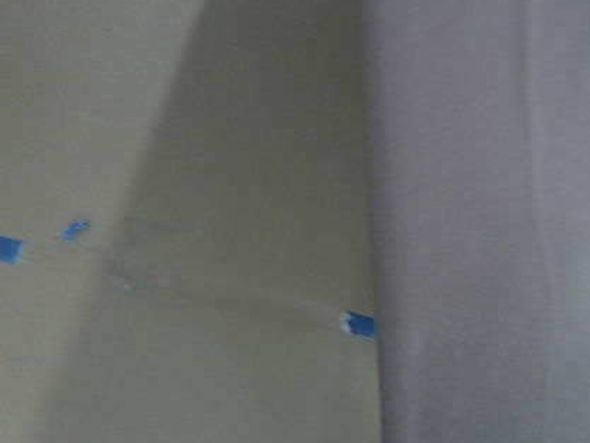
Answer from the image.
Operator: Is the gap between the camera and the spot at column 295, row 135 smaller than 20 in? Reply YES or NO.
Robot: YES
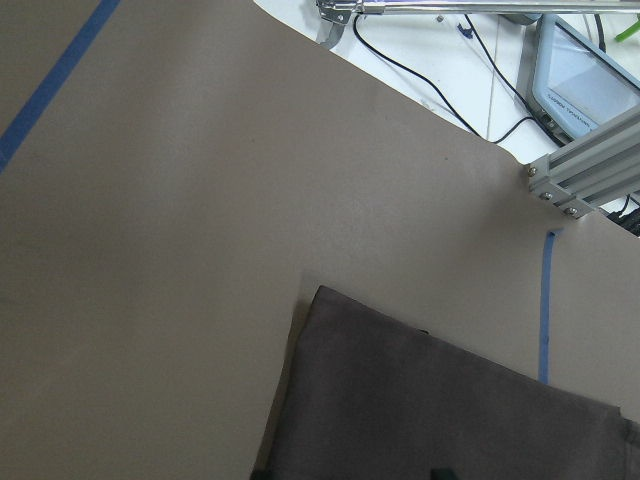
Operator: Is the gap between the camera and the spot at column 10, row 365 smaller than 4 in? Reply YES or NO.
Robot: NO
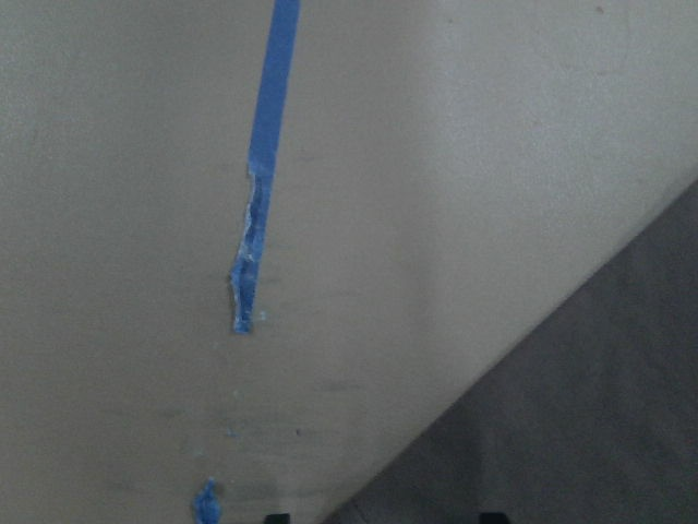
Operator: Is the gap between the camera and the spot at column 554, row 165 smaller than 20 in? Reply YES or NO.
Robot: YES
